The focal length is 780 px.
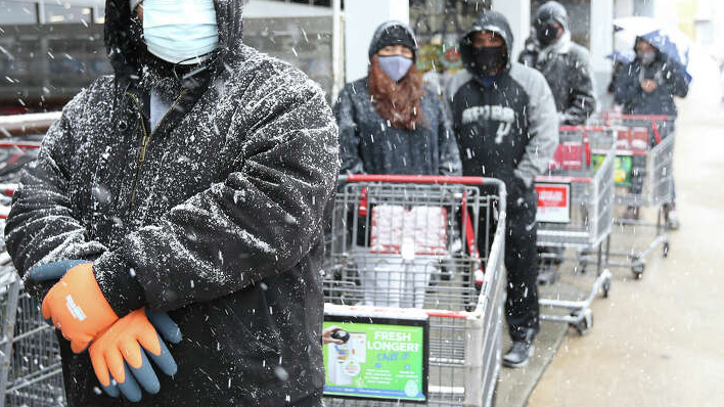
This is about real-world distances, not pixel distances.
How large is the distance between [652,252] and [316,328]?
6.18 metres

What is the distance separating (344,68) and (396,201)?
355 cm

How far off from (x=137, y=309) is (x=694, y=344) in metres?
4.31

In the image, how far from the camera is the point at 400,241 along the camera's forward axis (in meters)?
3.55

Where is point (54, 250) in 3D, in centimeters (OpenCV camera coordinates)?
(-68, 10, 178)

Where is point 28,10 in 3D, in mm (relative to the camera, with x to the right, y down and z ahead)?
(-5409, -3129, 12879)

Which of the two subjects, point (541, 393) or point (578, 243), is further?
point (578, 243)

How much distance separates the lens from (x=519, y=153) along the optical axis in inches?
183

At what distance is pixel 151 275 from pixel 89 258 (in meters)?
0.24

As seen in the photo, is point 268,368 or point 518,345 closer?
point 268,368

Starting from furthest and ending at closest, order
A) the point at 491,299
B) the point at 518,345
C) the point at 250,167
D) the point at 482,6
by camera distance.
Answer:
the point at 482,6 → the point at 518,345 → the point at 491,299 → the point at 250,167

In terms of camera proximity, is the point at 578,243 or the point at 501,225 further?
the point at 578,243

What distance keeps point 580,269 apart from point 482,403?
13.6ft

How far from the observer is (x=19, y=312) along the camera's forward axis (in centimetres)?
306

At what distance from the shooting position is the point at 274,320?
5.82 ft

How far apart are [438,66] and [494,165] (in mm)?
13997

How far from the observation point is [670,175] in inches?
302

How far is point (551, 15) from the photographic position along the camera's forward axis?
698 centimetres

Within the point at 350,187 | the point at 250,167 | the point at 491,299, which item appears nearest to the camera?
the point at 250,167

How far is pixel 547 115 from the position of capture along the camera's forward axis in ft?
15.0

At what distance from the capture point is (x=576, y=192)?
534 cm

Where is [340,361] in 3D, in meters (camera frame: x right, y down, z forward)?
(-0.08, 0.55, 2.76)

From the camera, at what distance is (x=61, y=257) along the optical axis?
1757 mm
